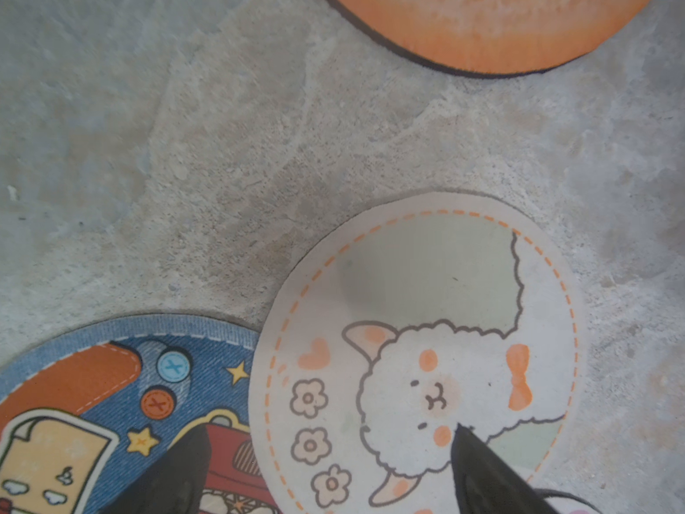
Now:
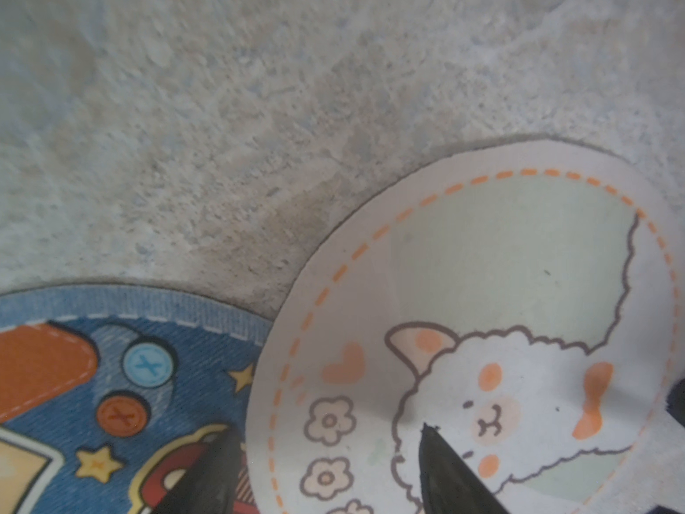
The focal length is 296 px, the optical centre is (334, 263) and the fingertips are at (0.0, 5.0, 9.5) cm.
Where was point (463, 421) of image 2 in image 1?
[413, 397]
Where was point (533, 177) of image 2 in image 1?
[430, 216]
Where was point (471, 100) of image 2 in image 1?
[375, 173]
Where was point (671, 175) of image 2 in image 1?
[532, 202]
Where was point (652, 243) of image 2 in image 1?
[532, 251]
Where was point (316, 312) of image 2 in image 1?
[291, 318]
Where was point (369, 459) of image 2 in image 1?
[342, 429]
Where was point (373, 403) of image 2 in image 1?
[339, 383]
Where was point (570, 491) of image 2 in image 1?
[520, 458]
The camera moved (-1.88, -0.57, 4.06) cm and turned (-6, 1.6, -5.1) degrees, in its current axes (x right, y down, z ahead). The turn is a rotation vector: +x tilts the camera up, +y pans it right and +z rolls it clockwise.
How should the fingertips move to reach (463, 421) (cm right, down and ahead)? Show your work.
Same point in image 1: (413, 397)
Lens distortion: small
Corrected for the turn = (413, 397) rotated by (6, -1.6, 5.1) degrees = (391, 366)
Disparity in x = 391 - 463 = -72 px
Pixels from centre = 391 - 334 = 57 px
Depth = (focal length * move right - pixels from centre * move ahead) / disparity = (296 * (-1.88) - 57 * 4.06) / (-72) = (-556.48 - 231.42) / (-72) = -787.9 / (-72) = 10.9 cm
Right of the camera: about 4.8 cm
Down from the camera: about 5.5 cm
Offset = (right, down, depth) - fingertips = (4.8, 5.5, 10.9) - (0.0, 5.0, 9.5) = (4.8, 0.5, 1.4) cm
If I closed now, would that point be between the fingertips? maybe
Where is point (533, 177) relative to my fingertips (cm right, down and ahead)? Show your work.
Same point in image 1: (430, 216)
Lens distortion: small
Corrected for the turn = (430, 216) rotated by (6, -1.6, 5.1) degrees = (428, 193)
Disparity in x = 428 - 533 = -105 px
Pixels from centre = 428 - 334 = 94 px
Depth = (focal length * move right - pixels from centre * move ahead) / disparity = (296 * (-1.88) - 94 * 4.06) / (-105) = (-556.48 - 381.64) / (-105) = -938.12 / (-105) = 8.9 cm
Right of the camera: about 6.0 cm
Down from the camera: about -2.4 cm
Offset = (right, down, depth) - fingertips = (6.0, -2.4, 8.9) - (0.0, 5.0, 9.5) = (6.0, -7.4, -0.6) cm
If I closed now, would that point be between the fingertips? no
